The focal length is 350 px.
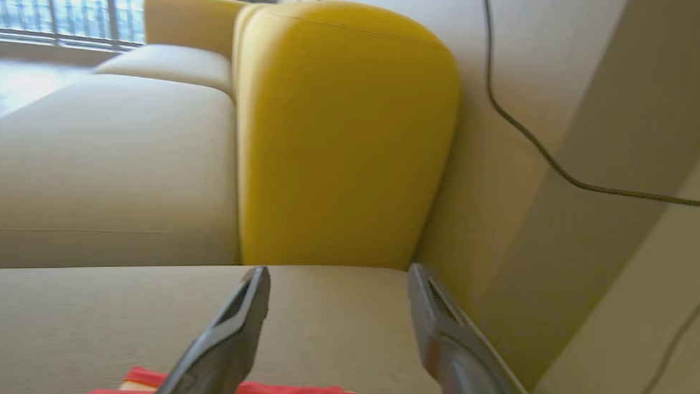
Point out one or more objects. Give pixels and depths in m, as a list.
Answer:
- wall (560, 45): 0.402 m
- yellow backrest (340, 130): 0.493 m

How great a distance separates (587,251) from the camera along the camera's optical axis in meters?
0.471

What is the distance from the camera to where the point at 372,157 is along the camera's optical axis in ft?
1.682

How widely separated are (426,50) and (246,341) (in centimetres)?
48.1

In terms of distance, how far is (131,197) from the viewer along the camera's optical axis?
55.2 cm

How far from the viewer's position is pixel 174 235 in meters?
0.534

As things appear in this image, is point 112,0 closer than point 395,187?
No

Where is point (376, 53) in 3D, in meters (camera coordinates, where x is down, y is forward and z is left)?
(-0.180, 0.472, -0.032)

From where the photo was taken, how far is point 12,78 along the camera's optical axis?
7.576 ft

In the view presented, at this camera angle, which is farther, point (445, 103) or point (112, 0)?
point (112, 0)

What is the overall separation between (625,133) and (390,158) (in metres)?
0.269

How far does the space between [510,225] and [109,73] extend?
1.589 metres

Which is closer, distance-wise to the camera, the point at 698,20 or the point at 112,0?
the point at 698,20

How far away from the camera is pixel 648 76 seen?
0.375 metres

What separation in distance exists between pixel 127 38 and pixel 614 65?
3.938m

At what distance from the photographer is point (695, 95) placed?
0.401 metres

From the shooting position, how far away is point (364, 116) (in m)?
0.489

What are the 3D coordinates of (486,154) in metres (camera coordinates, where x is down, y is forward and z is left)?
(-0.056, 0.498, -0.184)
